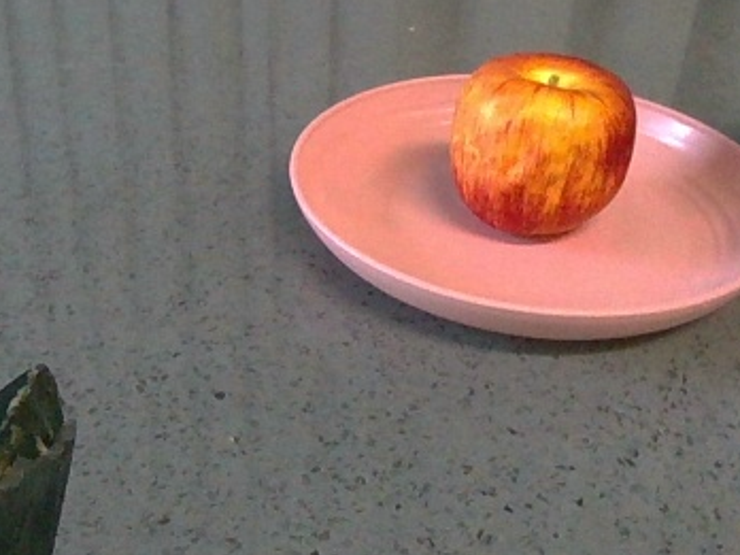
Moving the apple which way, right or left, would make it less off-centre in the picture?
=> left
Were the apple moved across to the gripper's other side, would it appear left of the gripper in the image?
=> yes
